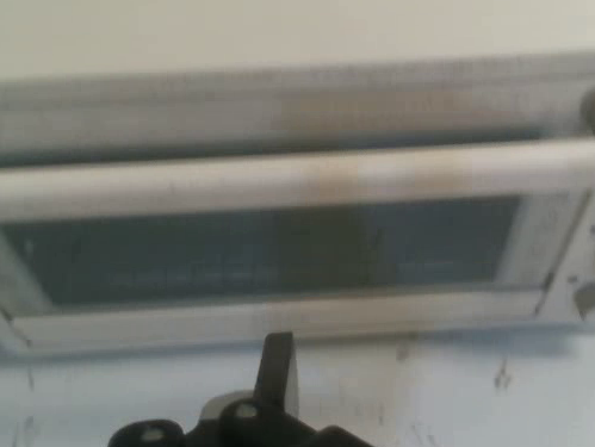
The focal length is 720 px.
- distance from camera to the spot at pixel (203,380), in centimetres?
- 58.6 centimetres from the camera.
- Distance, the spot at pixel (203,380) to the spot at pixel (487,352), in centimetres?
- Best guess: 23.0 centimetres.
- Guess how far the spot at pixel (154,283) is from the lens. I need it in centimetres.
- Depth: 51.9 centimetres.
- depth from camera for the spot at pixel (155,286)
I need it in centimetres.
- It's roughly 52.3 centimetres from the lens.
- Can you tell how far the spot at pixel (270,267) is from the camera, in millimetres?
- Depth: 507 millimetres.
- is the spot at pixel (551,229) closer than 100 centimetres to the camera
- yes
